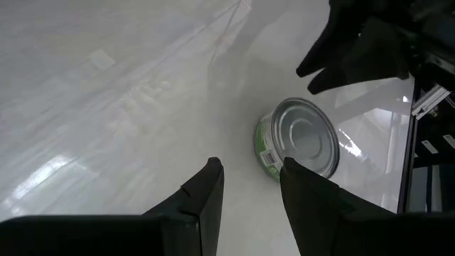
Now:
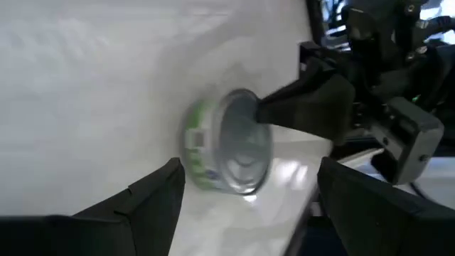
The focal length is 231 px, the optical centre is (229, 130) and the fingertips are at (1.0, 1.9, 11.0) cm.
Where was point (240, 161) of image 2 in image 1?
[309, 156]
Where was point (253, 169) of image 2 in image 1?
[323, 157]
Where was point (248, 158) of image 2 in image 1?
[314, 150]
